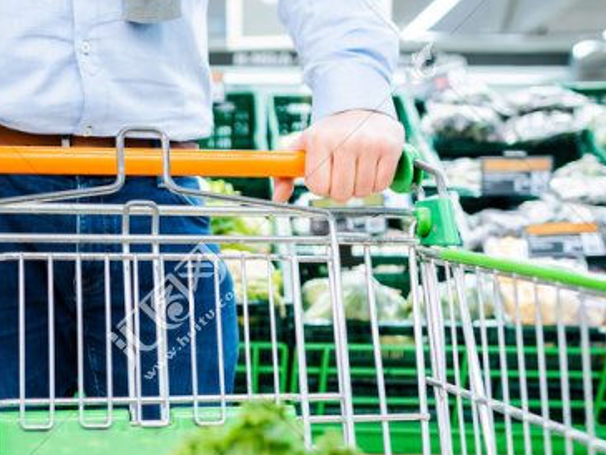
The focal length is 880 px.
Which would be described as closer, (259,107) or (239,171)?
(239,171)

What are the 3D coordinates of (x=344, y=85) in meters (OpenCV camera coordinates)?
(0.06, -0.20, 1.33)

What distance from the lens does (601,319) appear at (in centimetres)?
264

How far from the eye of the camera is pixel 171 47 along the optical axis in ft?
4.74

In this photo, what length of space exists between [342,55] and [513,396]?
174cm

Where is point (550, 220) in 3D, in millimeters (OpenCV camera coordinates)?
(863, -17, 3308)

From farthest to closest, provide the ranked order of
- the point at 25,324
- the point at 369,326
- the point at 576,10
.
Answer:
the point at 576,10 > the point at 369,326 > the point at 25,324

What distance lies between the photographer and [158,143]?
1.47 m

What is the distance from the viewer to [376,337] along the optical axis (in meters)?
1.35

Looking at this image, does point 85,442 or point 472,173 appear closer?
point 85,442

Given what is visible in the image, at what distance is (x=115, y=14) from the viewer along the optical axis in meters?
1.38

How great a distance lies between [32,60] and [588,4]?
15.1 meters

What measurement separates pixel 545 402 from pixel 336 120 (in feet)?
1.52

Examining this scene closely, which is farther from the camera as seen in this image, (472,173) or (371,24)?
(472,173)

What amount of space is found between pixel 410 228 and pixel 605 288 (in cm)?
47

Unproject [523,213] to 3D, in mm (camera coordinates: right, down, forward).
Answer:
(794, -42, 3399)

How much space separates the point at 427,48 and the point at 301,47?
2.84m

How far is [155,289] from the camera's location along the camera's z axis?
4.16ft

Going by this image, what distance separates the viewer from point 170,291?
1383 millimetres

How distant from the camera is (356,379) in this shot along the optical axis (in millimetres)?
2495

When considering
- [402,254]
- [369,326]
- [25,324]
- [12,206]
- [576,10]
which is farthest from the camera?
[576,10]

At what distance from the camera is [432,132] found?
12.1 feet

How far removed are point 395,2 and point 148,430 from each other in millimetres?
14994
